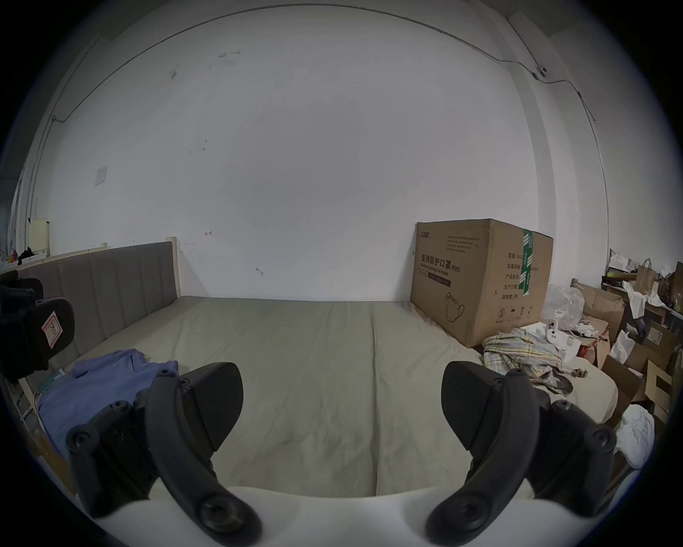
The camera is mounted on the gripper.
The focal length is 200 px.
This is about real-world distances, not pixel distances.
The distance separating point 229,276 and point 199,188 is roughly 58.6 cm.
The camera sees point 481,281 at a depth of 62.3 cm.
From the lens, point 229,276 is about 108.6 cm away.
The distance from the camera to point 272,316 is 88.9 cm.
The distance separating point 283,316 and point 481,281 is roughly 84.7 cm.
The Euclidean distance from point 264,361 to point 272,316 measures 35.9 cm.
